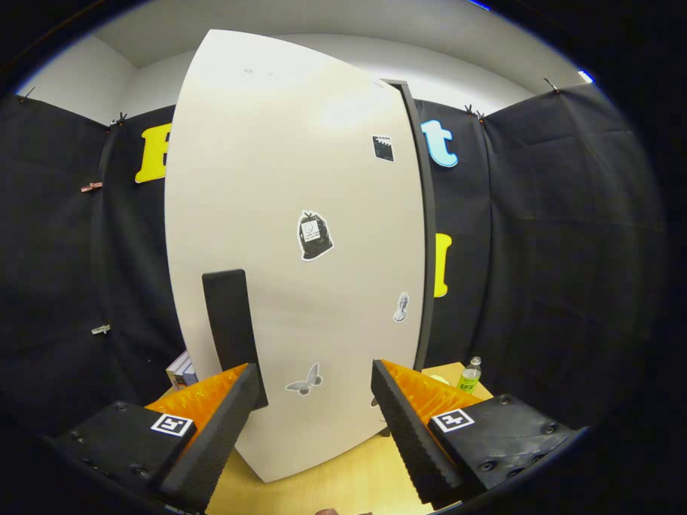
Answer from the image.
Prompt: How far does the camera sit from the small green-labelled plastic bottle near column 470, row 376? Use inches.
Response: Around 21.6 inches.

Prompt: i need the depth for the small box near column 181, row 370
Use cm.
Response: Around 43.4 centimeters.

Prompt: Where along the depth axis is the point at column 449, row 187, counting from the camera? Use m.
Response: Around 0.898 meters.

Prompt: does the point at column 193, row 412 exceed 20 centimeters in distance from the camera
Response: Nope.

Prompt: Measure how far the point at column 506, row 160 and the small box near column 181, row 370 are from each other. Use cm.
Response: Around 147.6 centimeters.

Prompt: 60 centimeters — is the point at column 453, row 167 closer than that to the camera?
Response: Nope.

